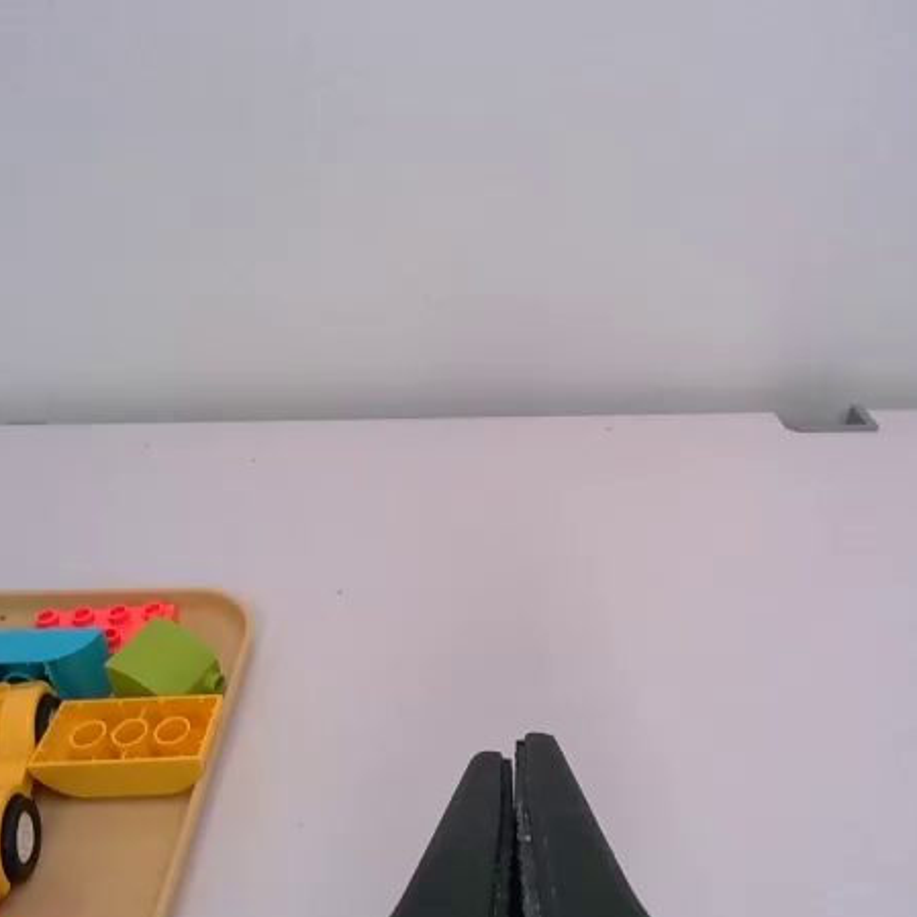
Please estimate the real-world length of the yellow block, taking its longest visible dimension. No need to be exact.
6 centimeters
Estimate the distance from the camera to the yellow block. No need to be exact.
30 centimeters
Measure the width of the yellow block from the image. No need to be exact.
4 centimeters
